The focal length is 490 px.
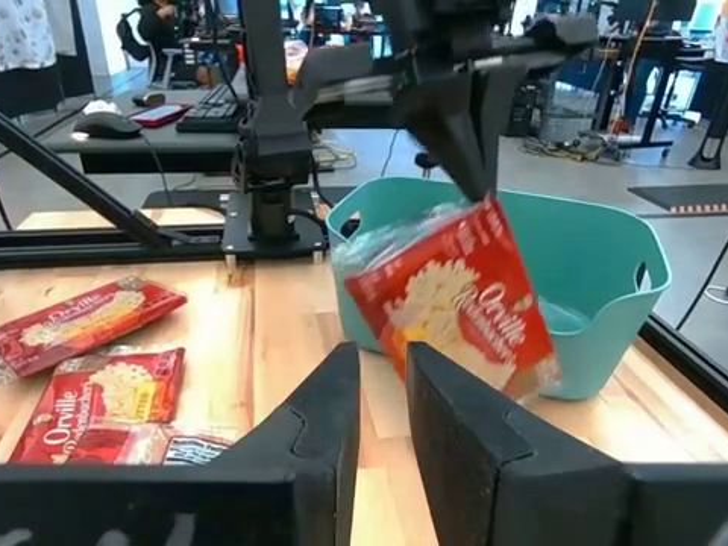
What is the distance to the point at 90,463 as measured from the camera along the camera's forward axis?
30.9 centimetres

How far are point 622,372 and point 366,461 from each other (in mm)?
258

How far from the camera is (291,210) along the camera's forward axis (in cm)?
61.4

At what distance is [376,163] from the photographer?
10.771 feet

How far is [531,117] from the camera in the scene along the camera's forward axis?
14.455 feet

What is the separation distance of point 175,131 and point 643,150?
173.12 inches

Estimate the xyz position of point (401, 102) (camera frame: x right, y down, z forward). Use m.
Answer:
(0.021, -0.099, 0.287)

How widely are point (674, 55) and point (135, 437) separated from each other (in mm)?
4574

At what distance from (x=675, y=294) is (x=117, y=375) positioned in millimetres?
2379

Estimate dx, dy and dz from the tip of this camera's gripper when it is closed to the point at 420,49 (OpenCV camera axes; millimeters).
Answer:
(26, -143, 164)

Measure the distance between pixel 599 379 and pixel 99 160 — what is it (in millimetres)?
814

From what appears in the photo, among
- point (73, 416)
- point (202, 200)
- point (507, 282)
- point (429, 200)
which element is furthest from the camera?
point (202, 200)

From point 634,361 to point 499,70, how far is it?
0.320 meters

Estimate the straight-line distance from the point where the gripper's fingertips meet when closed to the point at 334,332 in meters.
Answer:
0.376

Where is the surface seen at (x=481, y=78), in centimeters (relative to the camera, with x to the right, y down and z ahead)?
(6.7, -11.2, 28.6)

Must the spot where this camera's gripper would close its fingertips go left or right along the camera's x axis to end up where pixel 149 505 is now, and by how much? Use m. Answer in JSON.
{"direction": "left", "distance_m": 0.020}

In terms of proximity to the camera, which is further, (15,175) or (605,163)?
(605,163)

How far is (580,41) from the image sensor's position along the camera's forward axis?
0.978 feet

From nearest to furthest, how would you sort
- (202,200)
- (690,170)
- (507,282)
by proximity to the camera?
(507,282) < (202,200) < (690,170)

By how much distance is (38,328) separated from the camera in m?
0.431

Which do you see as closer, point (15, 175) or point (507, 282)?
point (507, 282)

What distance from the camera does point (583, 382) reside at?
0.398m

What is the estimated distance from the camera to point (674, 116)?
4413 millimetres

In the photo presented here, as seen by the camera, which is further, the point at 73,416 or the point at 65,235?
the point at 65,235

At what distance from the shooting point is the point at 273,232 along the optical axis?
0.606 m

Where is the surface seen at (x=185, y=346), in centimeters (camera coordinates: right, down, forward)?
(-16.7, 6.8, 44.9)

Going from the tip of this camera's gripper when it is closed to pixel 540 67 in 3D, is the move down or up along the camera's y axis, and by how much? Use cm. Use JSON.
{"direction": "up", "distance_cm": 15.1}
